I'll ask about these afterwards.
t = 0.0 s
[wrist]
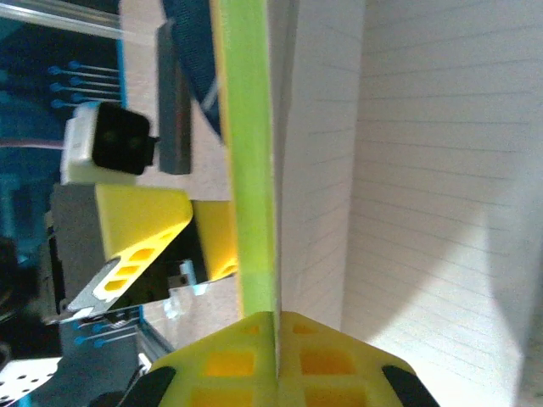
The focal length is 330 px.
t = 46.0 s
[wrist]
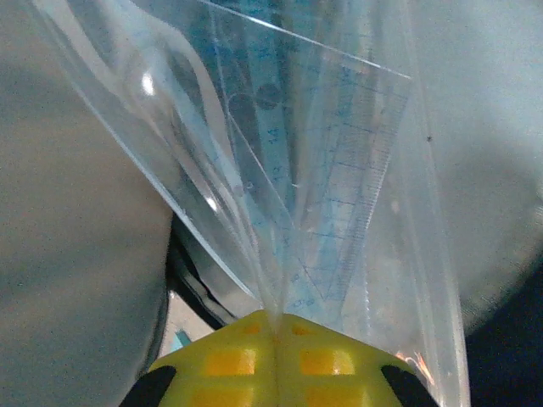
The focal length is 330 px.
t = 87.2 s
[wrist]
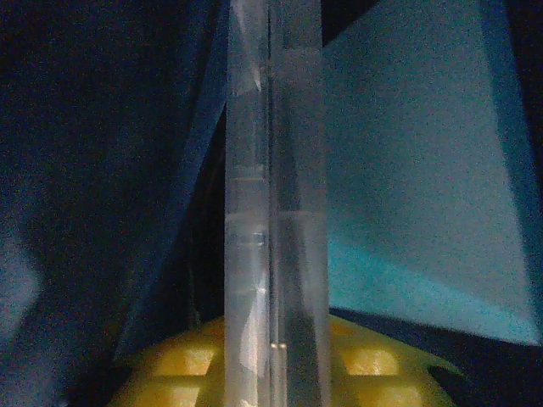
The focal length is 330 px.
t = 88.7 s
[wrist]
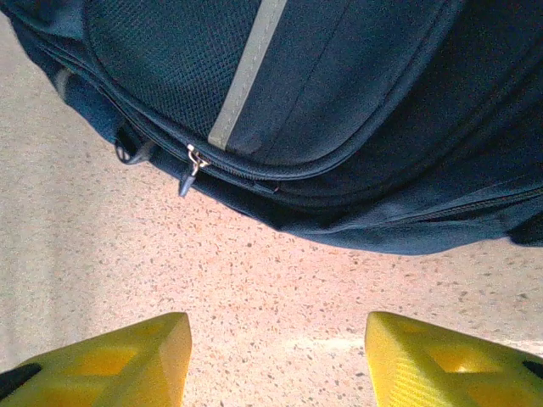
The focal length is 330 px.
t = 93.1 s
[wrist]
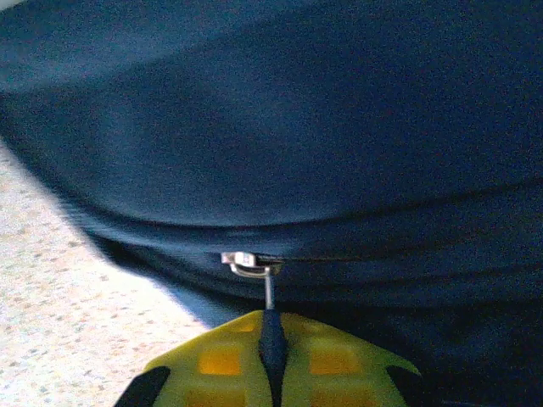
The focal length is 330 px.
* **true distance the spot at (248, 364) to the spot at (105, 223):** 61 mm
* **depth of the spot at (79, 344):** 188 mm
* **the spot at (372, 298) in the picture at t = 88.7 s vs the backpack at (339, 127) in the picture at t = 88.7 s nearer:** the backpack at (339, 127) in the picture at t = 88.7 s
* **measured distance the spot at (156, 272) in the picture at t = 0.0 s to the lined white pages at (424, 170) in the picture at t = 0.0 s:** 166 mm
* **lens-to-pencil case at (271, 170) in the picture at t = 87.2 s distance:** 62 mm
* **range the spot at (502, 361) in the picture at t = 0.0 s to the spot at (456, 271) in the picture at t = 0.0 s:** 44 mm
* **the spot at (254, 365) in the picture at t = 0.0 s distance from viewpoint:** 65 mm
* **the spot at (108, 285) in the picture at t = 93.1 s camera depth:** 178 mm
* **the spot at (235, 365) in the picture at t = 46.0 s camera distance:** 72 mm
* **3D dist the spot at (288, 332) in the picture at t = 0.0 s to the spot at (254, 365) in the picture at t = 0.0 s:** 14 mm
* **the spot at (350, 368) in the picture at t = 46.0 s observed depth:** 68 mm
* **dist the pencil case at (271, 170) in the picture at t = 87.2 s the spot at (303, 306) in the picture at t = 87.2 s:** 25 mm
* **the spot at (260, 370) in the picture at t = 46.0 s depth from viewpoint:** 63 mm
